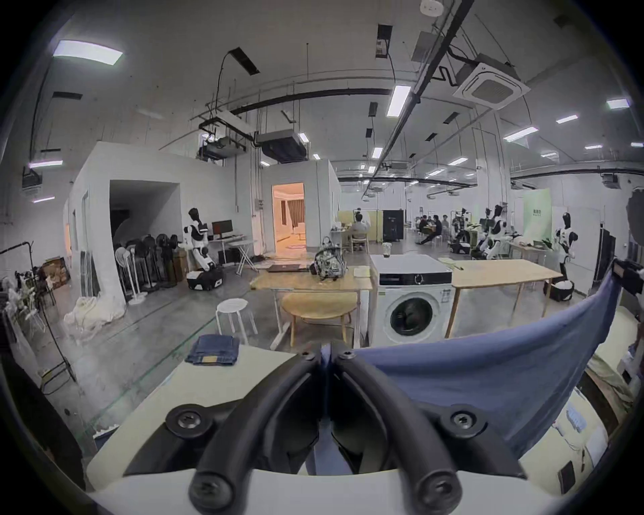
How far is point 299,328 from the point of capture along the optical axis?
2.067 meters

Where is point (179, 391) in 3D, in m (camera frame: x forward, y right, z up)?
(0.537, -0.617, -0.576)

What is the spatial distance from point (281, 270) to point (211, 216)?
4313mm

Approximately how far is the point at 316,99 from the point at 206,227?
5.154m

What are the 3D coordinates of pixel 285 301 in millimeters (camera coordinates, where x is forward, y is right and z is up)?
(1830, -364, -430)

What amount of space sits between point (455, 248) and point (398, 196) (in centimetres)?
325.1

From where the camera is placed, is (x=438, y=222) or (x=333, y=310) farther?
(x=438, y=222)

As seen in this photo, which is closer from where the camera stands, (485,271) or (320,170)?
(485,271)

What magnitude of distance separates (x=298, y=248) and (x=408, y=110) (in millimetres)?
5474

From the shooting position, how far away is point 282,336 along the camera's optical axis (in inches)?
72.22

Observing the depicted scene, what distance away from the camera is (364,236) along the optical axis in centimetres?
616.8

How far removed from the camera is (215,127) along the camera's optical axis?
3.801m

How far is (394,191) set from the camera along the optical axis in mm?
7392

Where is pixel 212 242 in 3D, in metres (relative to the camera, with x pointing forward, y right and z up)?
(4.818, -3.105, 0.444)

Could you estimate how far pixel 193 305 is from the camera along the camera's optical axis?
8.657 ft

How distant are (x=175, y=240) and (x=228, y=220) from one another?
6.800 ft

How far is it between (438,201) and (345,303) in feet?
24.141

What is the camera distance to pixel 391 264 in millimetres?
1501

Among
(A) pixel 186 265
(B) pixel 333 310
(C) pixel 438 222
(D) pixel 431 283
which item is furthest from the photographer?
(C) pixel 438 222

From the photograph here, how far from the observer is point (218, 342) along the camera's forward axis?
0.890 meters

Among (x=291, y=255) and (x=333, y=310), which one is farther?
(x=291, y=255)

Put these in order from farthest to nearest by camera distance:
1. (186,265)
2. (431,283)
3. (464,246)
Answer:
(464,246) > (186,265) > (431,283)

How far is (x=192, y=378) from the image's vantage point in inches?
24.92
